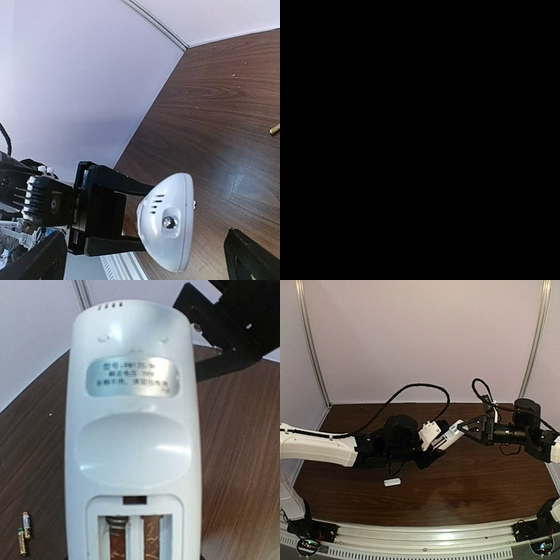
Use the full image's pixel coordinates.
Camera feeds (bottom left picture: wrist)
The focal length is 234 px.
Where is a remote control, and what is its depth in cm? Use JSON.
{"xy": [132, 444], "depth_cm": 6.3}
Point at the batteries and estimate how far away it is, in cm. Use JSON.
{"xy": [23, 533], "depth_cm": 30.0}
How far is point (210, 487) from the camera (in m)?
0.301
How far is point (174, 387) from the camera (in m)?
0.065
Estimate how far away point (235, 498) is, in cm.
28.3
